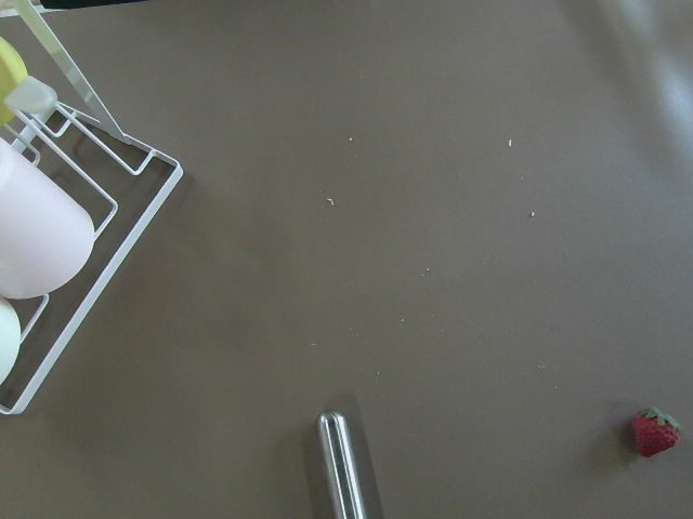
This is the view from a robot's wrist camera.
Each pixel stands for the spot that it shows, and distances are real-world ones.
- Estimate the distance that separates point (656, 355) and point (682, 460). Reply in plain English.
- 3.2 inches or so.
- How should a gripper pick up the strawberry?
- Gently, to avoid crushing it
- How far away from the viewer does point (29, 483) sit? Reply in plain English.
- 14.0 inches from the camera.
- Depth difference? point (403, 70) vs. the white cup rack seen at (104, 278). Reply in plain English.
- Looks like 3.3 inches.
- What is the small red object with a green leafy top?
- A strawberry
- Estimate the distance from the camera to point (59, 500). Reply in plain English.
- Roughly 13.9 inches from the viewpoint.
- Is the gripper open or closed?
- Can't tell; no gripper jaws are clearly visible
